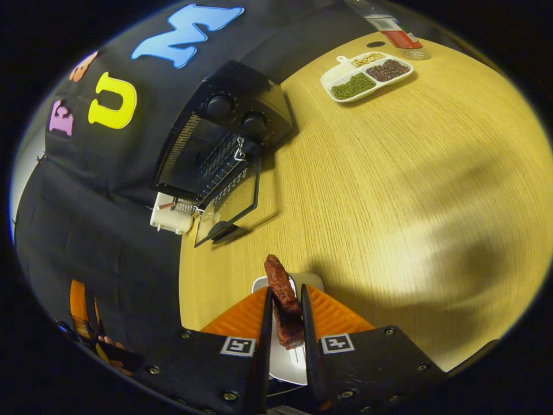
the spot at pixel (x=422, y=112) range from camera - 13 centimeters
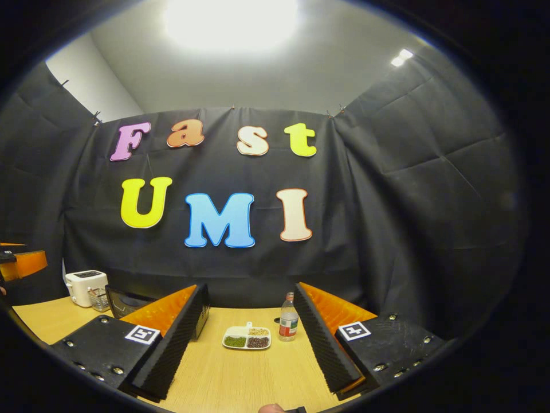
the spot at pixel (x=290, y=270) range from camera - 83 centimeters
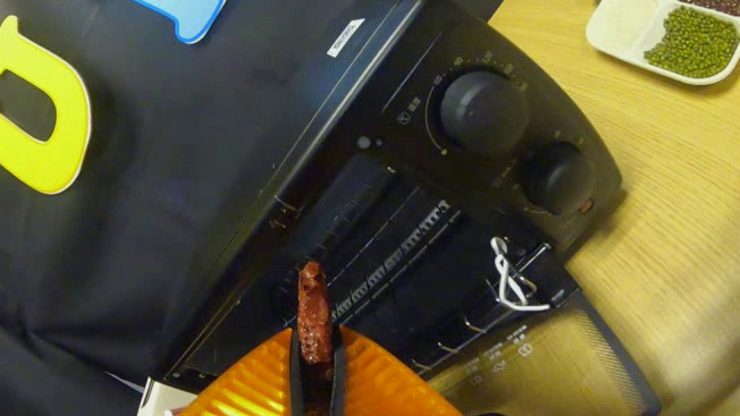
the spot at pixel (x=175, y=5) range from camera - 37 centimeters
